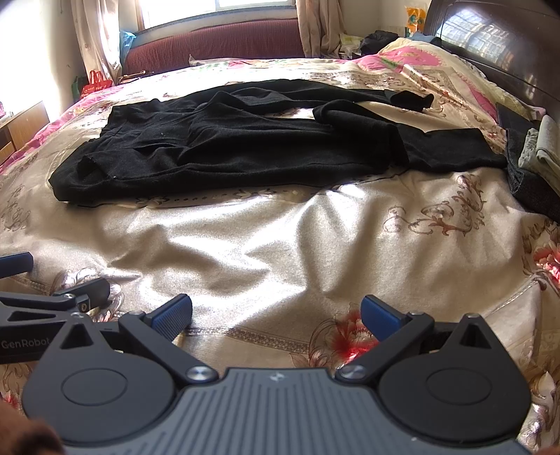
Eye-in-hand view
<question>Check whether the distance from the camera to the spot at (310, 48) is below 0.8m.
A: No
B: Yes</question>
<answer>A</answer>
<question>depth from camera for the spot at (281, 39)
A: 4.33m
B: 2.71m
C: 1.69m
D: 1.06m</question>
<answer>C</answer>
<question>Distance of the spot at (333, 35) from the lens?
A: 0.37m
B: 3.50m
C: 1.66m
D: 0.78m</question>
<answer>C</answer>
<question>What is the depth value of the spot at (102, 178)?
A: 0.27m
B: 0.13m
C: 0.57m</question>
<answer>A</answer>
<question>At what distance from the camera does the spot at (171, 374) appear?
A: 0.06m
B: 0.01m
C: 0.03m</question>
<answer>A</answer>
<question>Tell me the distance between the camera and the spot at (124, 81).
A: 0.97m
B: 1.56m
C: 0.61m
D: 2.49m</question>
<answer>B</answer>
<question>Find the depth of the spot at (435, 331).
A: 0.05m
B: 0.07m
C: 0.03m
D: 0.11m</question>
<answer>B</answer>
